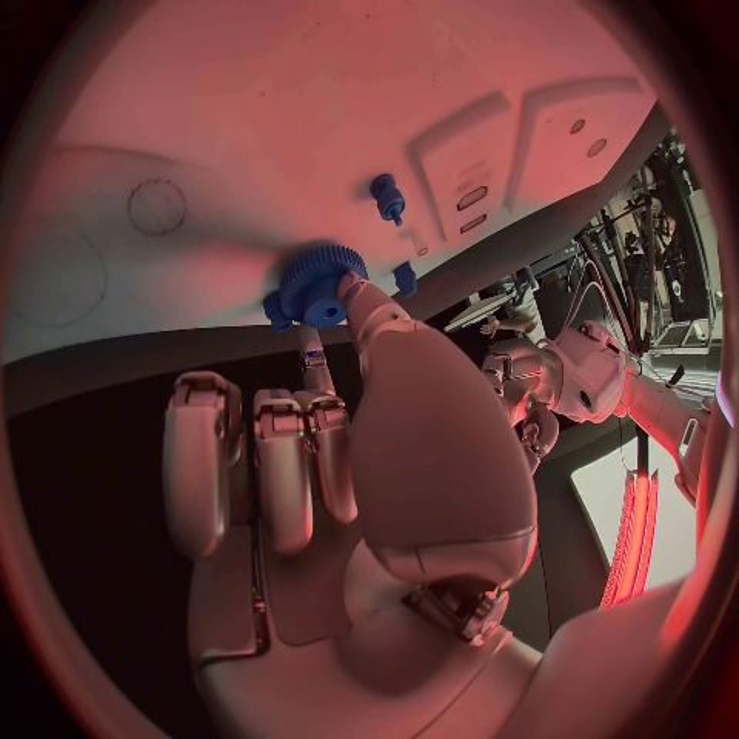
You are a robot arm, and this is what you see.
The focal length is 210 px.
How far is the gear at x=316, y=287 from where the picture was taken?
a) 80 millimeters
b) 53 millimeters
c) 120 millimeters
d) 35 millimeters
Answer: c
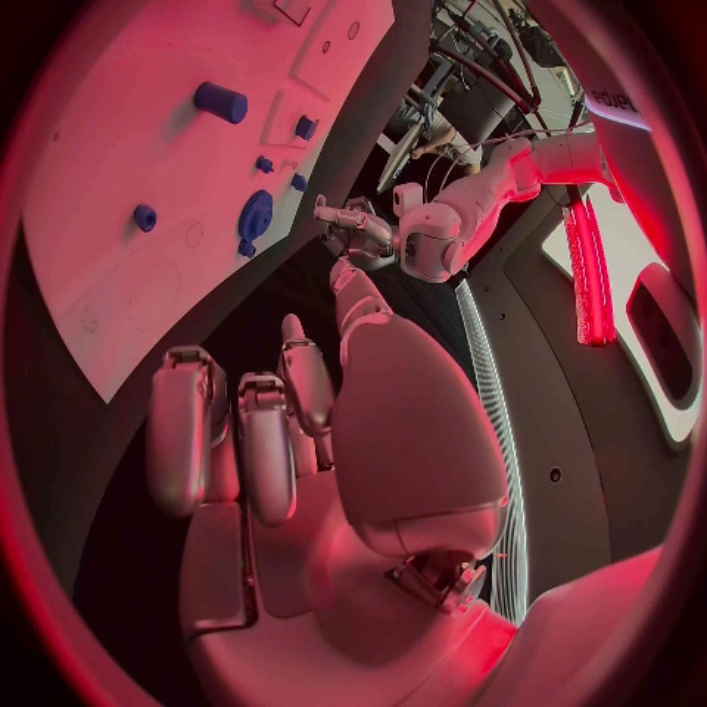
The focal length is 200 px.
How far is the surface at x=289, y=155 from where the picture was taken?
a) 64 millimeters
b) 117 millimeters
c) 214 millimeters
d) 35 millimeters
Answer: c
